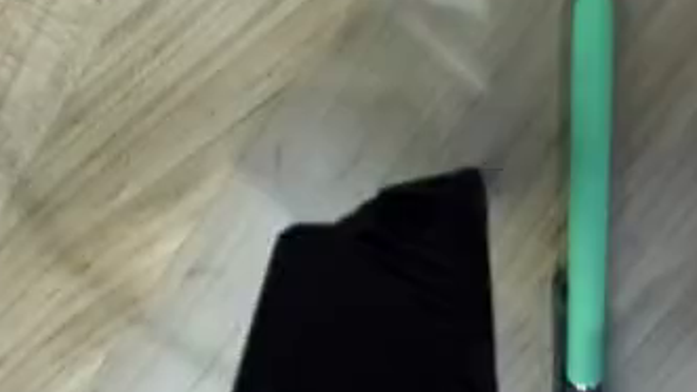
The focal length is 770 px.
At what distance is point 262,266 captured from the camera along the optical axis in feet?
0.730

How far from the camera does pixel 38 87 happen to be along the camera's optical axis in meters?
0.214

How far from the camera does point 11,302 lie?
0.778ft

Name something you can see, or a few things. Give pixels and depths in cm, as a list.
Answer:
- pen (590,171): 19.2 cm

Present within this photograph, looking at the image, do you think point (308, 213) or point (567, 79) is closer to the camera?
point (567, 79)

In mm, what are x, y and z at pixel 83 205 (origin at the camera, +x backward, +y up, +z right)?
(-224, -2, -71)

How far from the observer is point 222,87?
8.15 inches

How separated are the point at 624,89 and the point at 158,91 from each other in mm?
122

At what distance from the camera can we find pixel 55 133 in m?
0.218

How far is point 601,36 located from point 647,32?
0.049ft

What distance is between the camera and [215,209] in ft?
0.718

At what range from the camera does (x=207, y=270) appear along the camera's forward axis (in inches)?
8.88

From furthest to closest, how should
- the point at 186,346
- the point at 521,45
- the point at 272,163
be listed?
the point at 186,346, the point at 272,163, the point at 521,45

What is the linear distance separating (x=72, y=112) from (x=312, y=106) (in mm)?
64

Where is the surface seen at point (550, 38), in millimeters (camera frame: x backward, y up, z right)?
(-190, 40, 52)

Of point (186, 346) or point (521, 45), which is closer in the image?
point (521, 45)

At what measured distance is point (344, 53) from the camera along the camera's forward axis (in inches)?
7.85

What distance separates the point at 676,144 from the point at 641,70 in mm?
23
